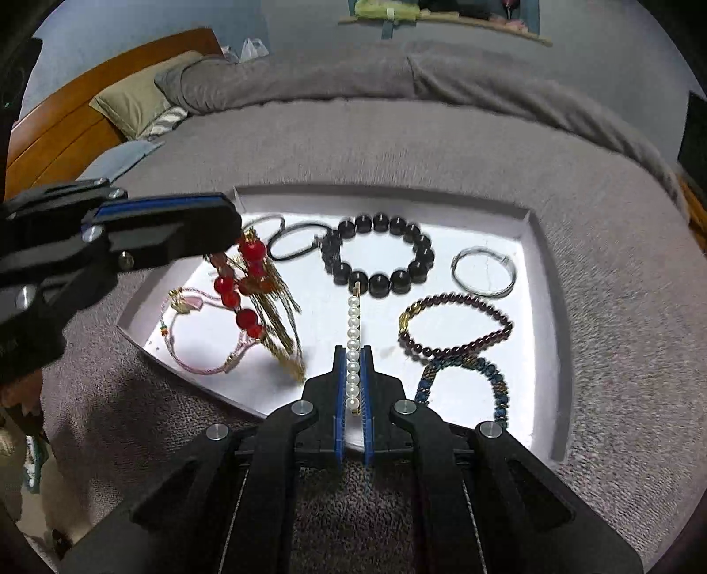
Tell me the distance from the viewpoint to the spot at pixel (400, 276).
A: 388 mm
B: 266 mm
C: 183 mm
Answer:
C: 183 mm
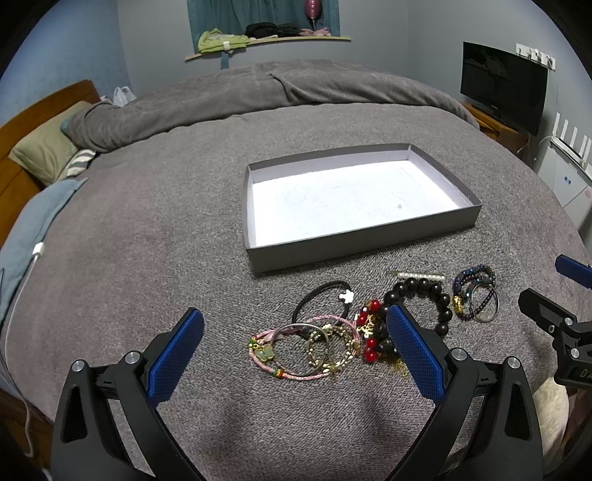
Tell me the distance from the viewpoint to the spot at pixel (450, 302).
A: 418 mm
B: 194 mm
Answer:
B: 194 mm
